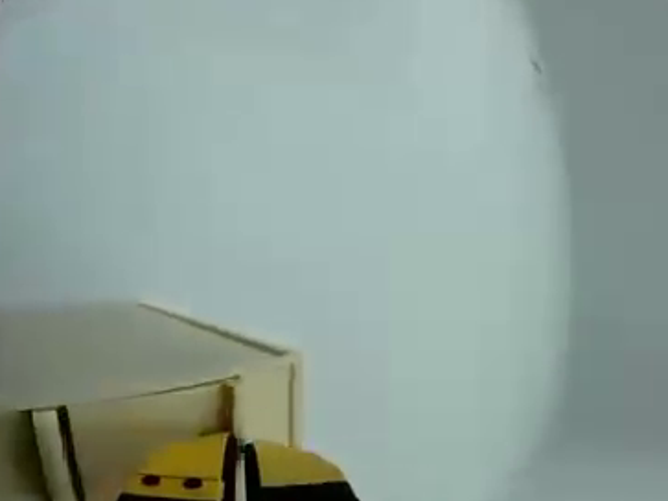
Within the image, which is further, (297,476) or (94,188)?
(94,188)

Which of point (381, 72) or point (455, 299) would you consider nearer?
point (381, 72)

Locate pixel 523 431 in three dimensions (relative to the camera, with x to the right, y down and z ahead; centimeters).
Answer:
(61.3, 53.2, 100.4)

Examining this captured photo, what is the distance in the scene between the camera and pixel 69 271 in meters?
0.254

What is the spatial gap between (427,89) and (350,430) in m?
0.548

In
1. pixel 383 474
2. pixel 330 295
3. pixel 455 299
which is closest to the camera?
pixel 330 295

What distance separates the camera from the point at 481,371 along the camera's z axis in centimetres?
73.3

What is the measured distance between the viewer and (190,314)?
0.325 m

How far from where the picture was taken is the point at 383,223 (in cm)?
51.2

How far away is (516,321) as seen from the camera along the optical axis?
0.876 meters

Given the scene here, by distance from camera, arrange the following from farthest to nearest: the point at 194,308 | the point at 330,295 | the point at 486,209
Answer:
the point at 486,209, the point at 330,295, the point at 194,308

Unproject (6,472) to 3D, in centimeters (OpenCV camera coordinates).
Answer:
(-8.7, 6.4, 6.6)

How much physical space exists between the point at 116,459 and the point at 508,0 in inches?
68.56

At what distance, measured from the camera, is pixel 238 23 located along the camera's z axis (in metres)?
0.372

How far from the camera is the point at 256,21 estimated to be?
38.9 cm

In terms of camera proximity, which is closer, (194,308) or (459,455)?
(194,308)

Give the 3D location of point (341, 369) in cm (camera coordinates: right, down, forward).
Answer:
(1.2, 14.0, 45.1)

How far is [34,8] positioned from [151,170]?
204 millimetres

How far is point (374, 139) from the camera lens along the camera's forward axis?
0.510m

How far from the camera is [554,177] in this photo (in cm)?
123.2

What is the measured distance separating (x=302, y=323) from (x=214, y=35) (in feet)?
1.056

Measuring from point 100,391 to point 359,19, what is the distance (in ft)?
1.932

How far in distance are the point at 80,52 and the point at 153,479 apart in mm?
346
